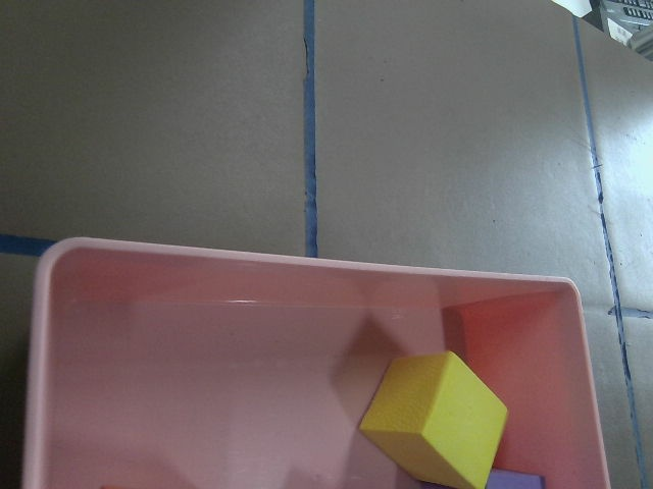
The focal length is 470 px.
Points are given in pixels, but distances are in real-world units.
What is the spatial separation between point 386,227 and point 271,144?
11.5 centimetres

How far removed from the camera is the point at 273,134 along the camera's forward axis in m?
0.370

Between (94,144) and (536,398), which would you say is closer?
(94,144)

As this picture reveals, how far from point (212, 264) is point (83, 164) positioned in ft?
0.472

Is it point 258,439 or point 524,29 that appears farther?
point 524,29

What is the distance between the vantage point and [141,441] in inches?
11.01

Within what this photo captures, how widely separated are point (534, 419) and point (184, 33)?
389 millimetres

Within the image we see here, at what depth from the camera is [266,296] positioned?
311 millimetres

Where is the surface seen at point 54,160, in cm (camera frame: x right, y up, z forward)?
(-17.2, 5.5, 29.9)

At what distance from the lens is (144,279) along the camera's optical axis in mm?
247

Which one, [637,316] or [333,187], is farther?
[637,316]

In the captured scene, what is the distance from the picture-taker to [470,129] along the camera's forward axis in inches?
17.93

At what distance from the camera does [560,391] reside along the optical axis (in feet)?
1.098

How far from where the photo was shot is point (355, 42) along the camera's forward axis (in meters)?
0.425

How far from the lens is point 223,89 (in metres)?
0.361

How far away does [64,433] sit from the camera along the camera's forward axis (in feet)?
0.869

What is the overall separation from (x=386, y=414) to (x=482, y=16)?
0.419m

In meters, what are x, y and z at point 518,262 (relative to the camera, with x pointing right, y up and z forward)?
(0.179, -0.015, 0.441)

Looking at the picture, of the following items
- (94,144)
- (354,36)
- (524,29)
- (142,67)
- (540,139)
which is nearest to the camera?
(94,144)

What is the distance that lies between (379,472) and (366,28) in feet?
1.229

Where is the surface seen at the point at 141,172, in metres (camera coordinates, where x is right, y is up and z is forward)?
(-0.126, 0.050, 0.321)

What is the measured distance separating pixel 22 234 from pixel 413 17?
387mm

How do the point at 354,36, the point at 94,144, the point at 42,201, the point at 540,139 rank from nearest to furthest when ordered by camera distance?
1. the point at 42,201
2. the point at 94,144
3. the point at 354,36
4. the point at 540,139
